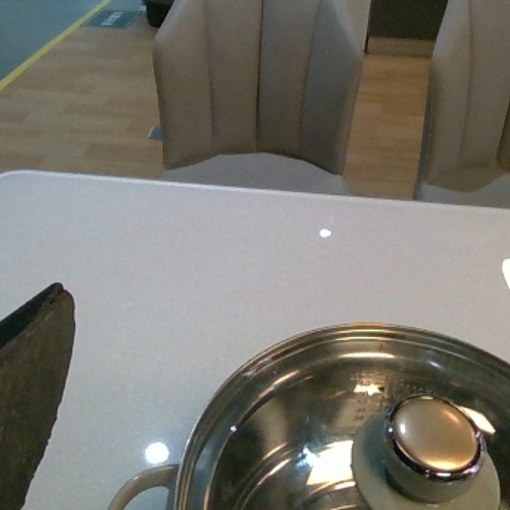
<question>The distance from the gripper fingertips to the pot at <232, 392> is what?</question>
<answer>268 millimetres in a straight line.</answer>
